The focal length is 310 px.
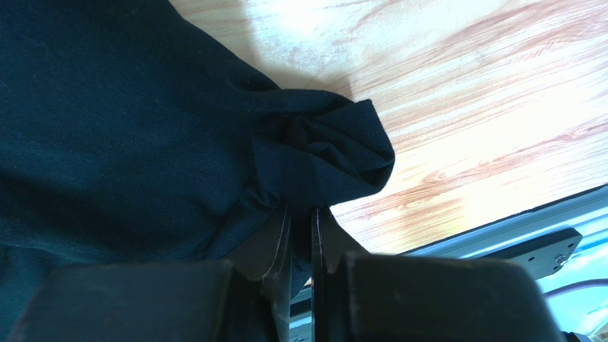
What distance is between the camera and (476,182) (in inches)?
8.20

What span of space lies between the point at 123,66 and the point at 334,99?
8.5 cm

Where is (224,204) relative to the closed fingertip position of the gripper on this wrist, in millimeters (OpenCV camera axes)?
(-39, 1, 14)

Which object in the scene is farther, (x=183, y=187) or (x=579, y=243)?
(x=579, y=243)

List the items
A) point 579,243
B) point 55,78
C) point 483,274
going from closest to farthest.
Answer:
point 483,274 < point 55,78 < point 579,243

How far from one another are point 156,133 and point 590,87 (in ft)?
0.782

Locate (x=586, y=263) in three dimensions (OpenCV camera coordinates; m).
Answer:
(0.315, 0.103, 0.333)

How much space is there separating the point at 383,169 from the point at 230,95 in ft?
0.260

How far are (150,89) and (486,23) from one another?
14.8 centimetres

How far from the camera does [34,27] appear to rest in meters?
0.099

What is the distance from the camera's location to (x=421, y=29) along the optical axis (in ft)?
0.430

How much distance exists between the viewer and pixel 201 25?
0.362ft

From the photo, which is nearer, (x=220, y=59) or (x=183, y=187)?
(x=220, y=59)

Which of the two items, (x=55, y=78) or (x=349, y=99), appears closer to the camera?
(x=55, y=78)

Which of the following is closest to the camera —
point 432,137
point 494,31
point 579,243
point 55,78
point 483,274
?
point 483,274

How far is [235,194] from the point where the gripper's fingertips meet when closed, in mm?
35

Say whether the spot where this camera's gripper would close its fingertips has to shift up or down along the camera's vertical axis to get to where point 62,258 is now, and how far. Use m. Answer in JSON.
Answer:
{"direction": "down", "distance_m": 0.029}

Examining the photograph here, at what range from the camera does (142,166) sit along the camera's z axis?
0.140 meters

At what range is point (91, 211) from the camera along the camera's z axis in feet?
0.484

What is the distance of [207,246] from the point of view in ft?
0.567

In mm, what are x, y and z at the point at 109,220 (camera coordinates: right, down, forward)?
(-95, 25, 152)

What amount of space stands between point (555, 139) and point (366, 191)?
0.152 meters

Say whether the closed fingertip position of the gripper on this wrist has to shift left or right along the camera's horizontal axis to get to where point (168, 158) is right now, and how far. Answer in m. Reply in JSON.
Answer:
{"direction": "left", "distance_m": 0.060}

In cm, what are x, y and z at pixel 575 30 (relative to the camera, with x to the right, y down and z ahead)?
(13.7, -6.9, 15.1)

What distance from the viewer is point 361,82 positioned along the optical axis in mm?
141

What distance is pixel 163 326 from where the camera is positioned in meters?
0.030

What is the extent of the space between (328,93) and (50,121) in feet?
0.368
